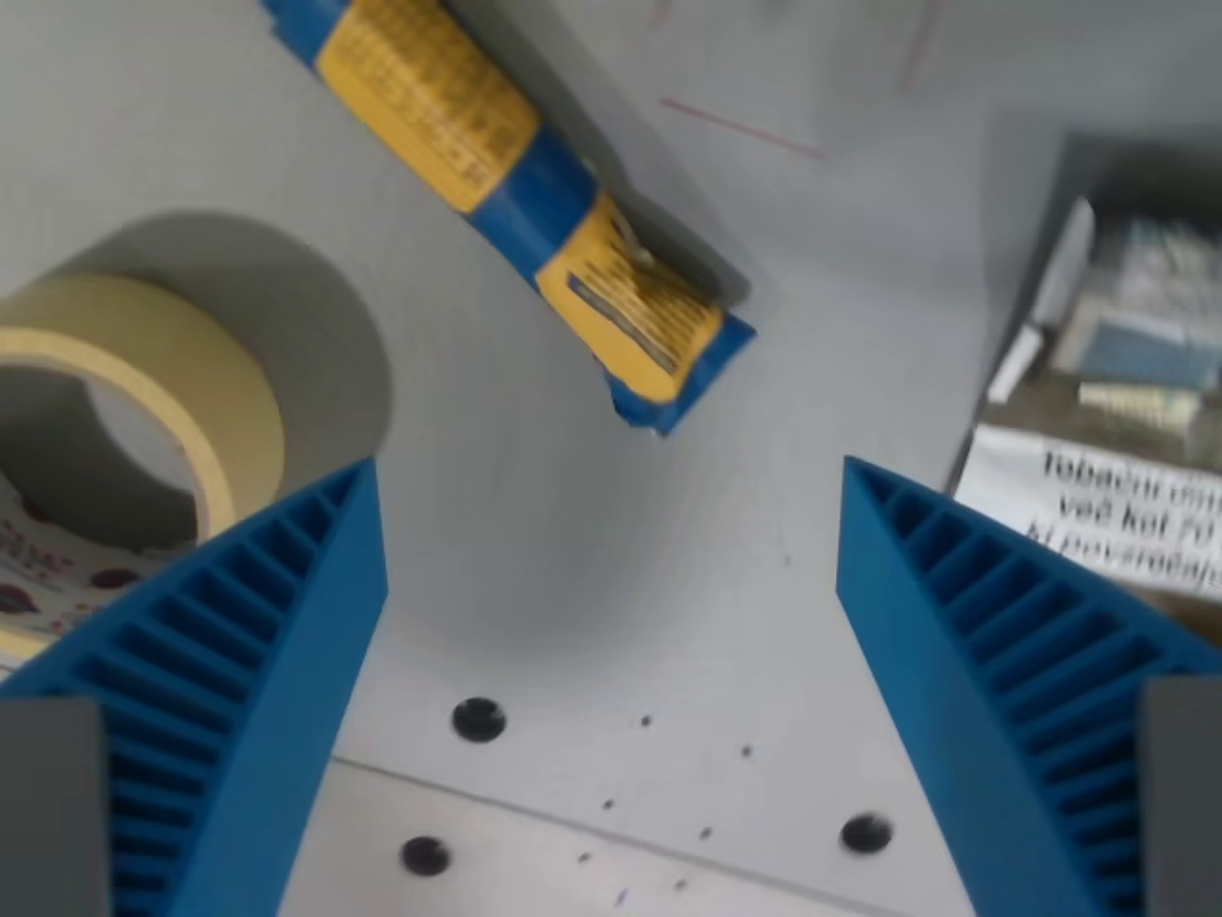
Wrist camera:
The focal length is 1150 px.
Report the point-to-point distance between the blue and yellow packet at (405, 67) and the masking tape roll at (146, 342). About 9.6 centimetres, straight-line.
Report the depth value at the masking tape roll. The depth is 29.3 centimetres.
